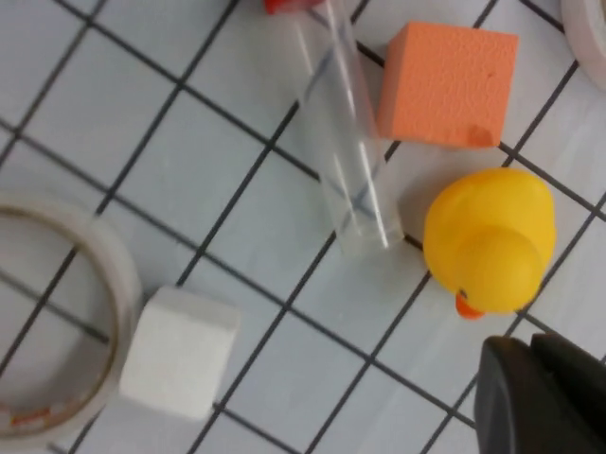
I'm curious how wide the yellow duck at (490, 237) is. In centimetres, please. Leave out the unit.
4.6

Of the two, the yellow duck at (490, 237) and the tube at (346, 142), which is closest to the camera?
yellow duck

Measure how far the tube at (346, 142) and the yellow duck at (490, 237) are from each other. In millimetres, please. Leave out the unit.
68

